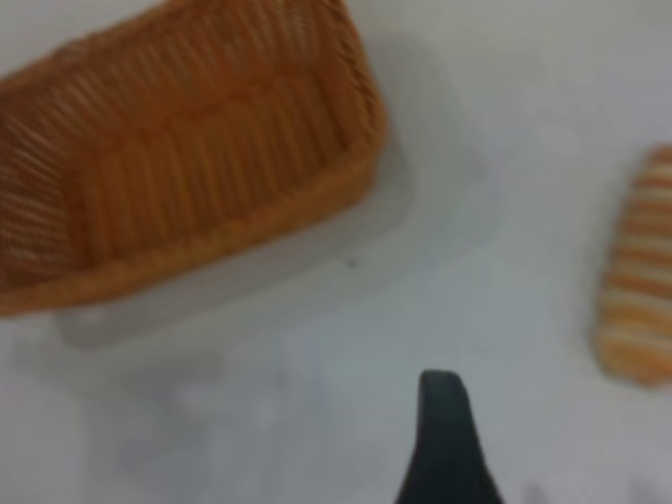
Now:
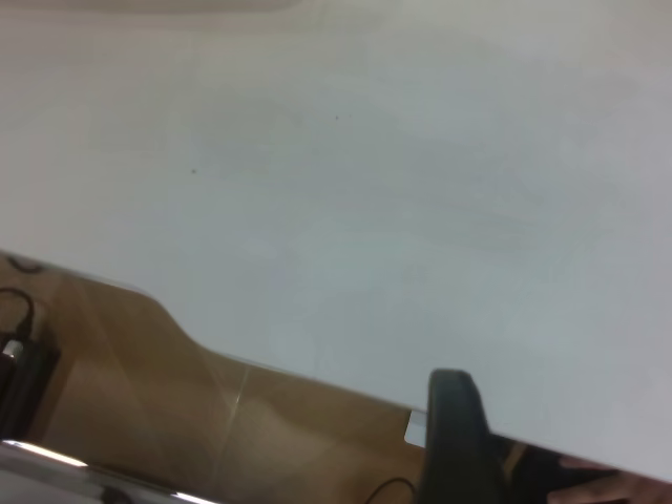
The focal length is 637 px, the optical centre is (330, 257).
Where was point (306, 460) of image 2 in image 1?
out of view
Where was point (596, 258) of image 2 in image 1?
out of view
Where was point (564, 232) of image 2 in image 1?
out of view
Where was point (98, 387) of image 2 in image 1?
out of view
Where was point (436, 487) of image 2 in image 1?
on the gripper
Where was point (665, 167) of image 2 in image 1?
out of view
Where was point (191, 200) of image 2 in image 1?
out of view
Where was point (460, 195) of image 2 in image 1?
out of view
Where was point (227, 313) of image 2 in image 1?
out of view
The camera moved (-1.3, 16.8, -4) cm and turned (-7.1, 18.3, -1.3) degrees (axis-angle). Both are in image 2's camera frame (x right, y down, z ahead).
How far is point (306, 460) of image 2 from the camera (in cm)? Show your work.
Match in image 1: out of view, so can't triangulate
Depth by eye ~ 131.2 cm
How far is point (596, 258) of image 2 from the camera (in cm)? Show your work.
Match in image 1: out of view, so can't triangulate
Depth by eye ~ 41.7 cm
